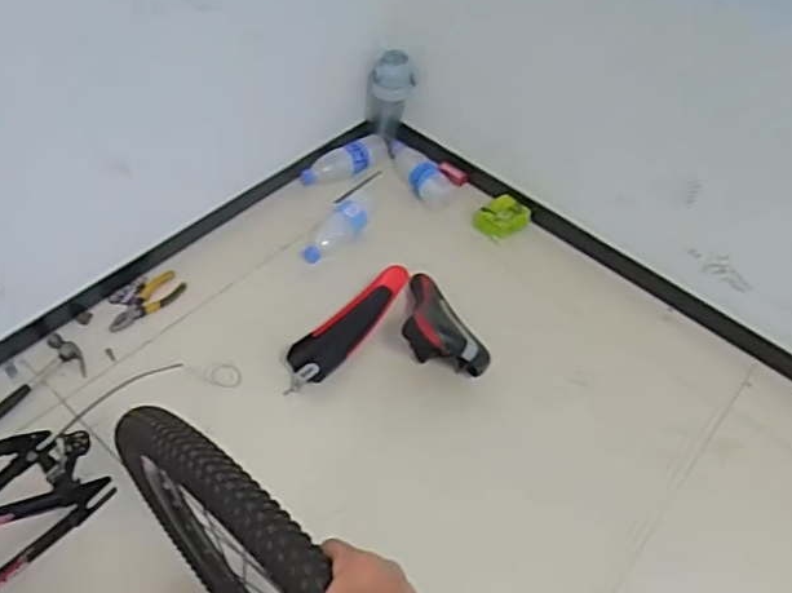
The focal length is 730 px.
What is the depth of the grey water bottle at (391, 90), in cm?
157.1
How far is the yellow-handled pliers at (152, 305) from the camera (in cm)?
128.9
